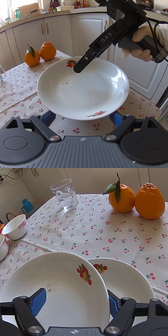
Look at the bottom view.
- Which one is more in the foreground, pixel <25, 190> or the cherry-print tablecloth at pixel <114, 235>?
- The cherry-print tablecloth at pixel <114, 235> is nearer.
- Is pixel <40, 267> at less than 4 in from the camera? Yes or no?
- no
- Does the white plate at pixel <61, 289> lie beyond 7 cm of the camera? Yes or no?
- yes
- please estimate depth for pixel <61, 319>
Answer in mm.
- Looks like 146 mm.
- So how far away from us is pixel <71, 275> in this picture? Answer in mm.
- 171 mm from the camera.
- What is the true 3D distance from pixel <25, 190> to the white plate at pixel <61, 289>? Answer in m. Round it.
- Best guess: 2.04 m.
